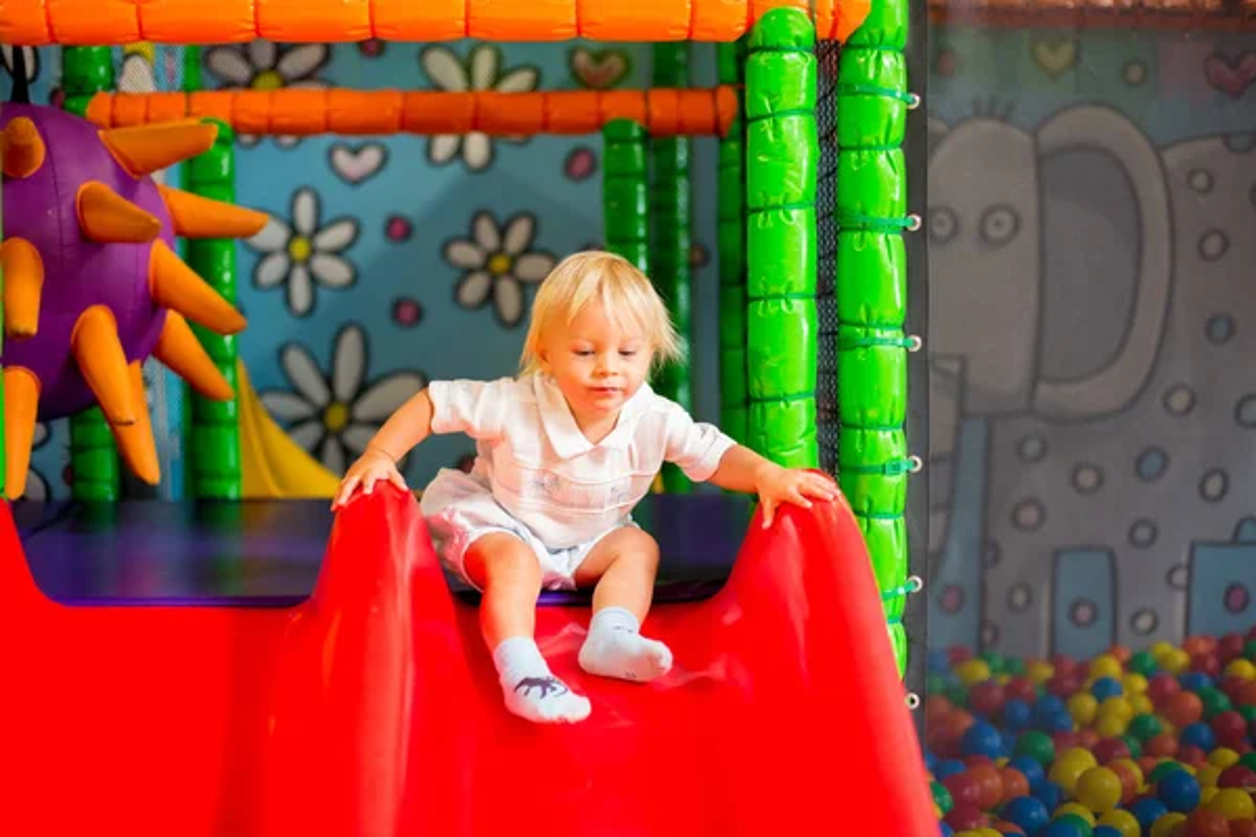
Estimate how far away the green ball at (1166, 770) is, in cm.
214.8
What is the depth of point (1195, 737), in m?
2.10
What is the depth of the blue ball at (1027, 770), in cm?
209.0
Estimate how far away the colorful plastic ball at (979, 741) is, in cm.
204.1
